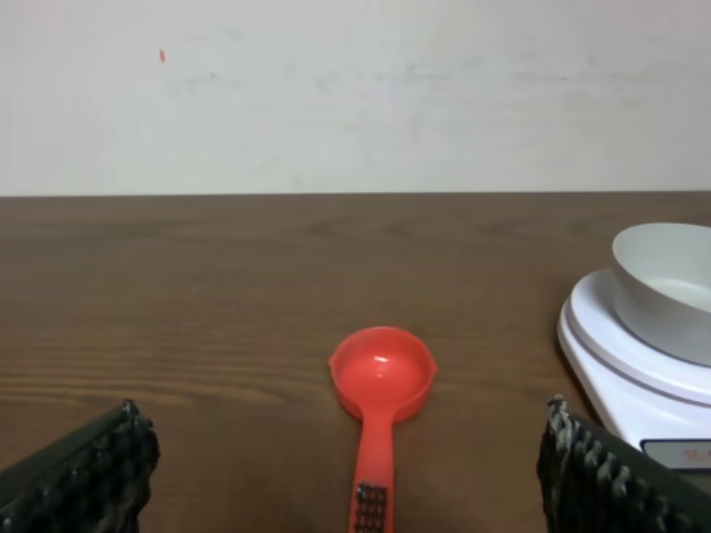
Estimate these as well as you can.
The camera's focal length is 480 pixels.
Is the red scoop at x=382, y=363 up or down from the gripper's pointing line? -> down
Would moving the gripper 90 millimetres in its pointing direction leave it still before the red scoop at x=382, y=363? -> yes
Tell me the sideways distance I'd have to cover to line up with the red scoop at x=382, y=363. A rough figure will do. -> 2 centimetres right
